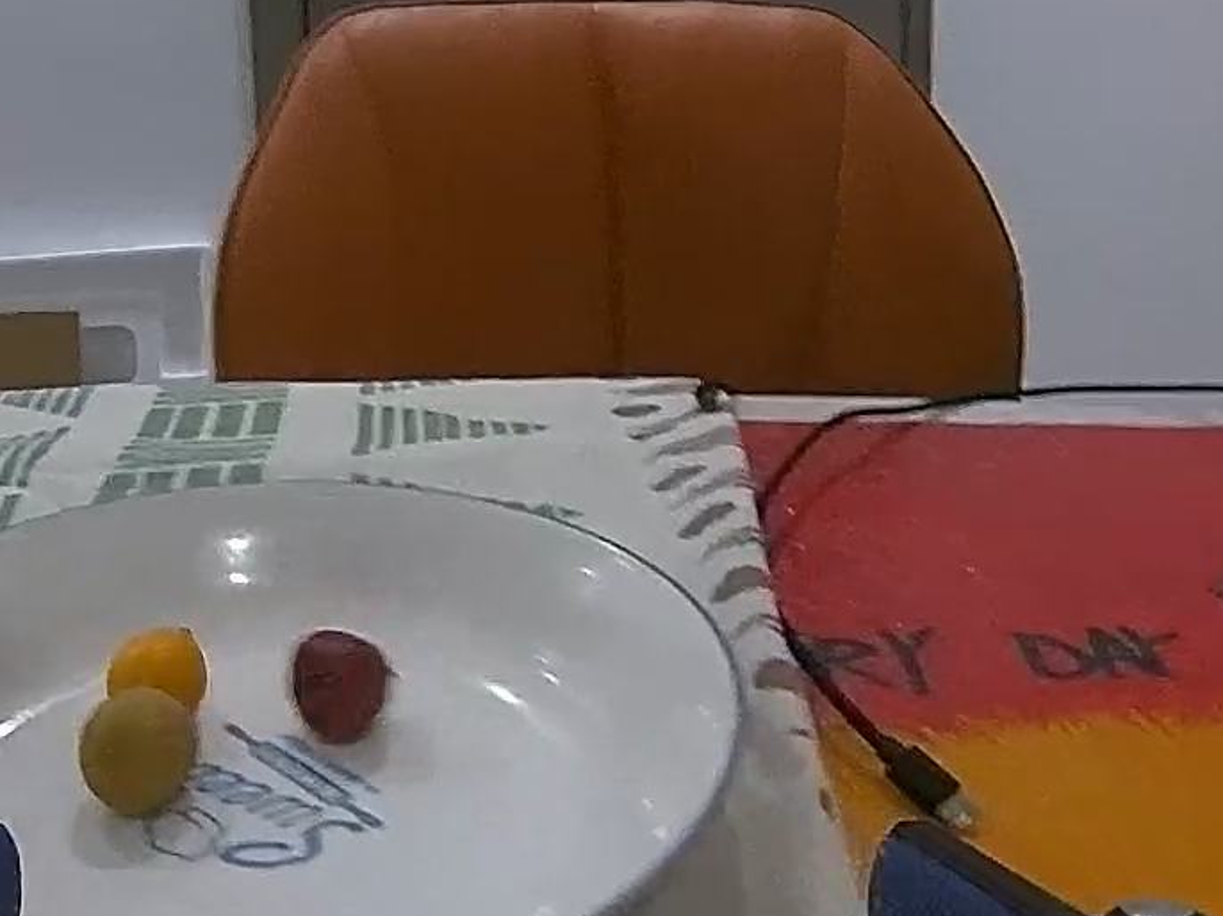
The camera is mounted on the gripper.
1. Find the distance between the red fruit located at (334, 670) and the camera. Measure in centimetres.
It's 29.7 cm away.
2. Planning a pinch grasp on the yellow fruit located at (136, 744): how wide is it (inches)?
Somewhere near 0.9 in.
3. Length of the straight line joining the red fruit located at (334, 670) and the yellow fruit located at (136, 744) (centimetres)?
4.9 cm
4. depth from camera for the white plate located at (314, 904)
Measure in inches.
Roughly 9.9 in from the viewpoint.
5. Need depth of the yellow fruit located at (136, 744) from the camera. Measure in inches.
Roughly 10.7 in.
